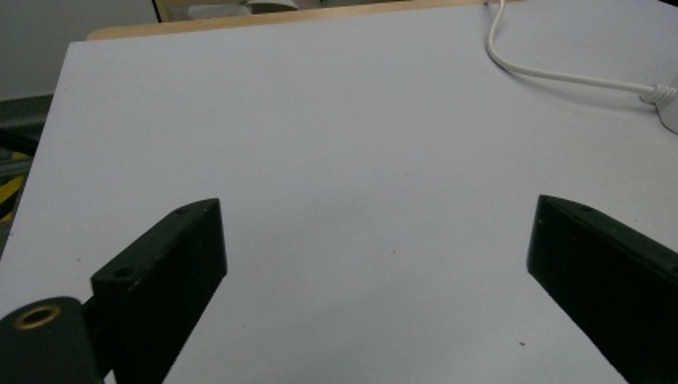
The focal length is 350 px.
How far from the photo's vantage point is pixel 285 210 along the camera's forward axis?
215 millimetres

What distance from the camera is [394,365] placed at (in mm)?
154

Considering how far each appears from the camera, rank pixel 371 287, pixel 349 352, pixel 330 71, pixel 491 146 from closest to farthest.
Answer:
pixel 349 352, pixel 371 287, pixel 491 146, pixel 330 71

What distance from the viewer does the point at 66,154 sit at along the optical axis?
247 millimetres

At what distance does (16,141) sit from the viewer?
2.995 ft

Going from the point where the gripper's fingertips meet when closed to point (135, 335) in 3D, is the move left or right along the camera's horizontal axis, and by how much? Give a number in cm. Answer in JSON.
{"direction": "left", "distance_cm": 4.5}

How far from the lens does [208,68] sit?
0.340 meters

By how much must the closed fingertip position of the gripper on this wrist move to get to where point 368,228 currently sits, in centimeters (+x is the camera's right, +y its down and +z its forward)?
(0.8, 1.4, 9.3)

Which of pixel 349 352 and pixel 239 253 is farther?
pixel 239 253

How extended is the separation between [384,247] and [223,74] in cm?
24.1

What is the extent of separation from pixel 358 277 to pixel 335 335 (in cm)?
3.3

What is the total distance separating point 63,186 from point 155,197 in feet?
0.211

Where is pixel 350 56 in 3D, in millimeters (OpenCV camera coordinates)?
(12, -143, 365)

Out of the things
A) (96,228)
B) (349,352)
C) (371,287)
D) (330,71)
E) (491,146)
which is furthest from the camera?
(330,71)

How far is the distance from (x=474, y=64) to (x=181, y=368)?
0.363 m

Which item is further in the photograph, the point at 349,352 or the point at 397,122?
the point at 397,122

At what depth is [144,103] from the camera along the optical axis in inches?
11.60

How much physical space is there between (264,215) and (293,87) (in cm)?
15.3

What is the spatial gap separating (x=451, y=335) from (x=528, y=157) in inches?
6.18

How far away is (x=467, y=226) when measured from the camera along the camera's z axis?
20.9 centimetres

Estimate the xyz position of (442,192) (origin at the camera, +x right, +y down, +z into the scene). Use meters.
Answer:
(0.068, 0.000, 0.228)

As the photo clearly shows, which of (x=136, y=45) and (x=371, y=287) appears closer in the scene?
(x=371, y=287)

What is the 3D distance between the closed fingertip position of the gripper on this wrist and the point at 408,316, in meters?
0.081

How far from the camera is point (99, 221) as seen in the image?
0.206 meters

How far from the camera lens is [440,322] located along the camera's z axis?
6.60 inches

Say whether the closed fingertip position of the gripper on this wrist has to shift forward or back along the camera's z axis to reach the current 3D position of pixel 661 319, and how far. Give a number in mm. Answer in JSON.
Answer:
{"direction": "back", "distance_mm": 52}

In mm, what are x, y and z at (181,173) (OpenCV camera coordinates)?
(-108, -13, 236)
